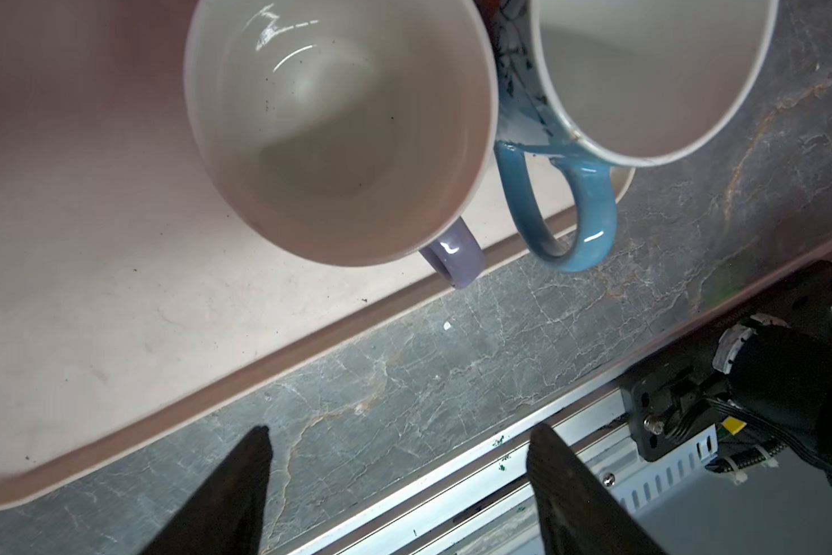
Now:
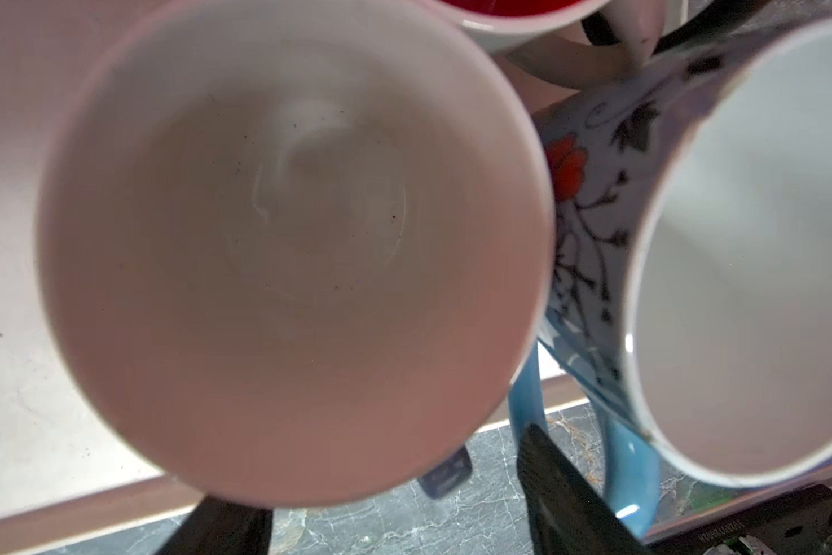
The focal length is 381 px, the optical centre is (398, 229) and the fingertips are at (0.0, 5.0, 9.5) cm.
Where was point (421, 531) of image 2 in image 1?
[478, 363]
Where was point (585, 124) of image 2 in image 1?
out of view
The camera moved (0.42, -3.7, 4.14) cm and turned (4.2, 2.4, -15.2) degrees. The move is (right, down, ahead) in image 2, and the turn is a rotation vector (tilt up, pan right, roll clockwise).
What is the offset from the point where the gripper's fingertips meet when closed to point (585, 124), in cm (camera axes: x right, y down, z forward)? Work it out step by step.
In image 1: out of view, so can't triangulate
Depth ≈ 7.9 cm
Right of the camera ≈ 3.9 cm
Down from the camera ≈ -2.0 cm
From the fingertips = (right, down, depth) − fingertips = (3.9, -2.0, 7.9) − (0.0, 5.0, 9.5) = (3.9, -7.0, -1.6) cm
Between the fingers? no
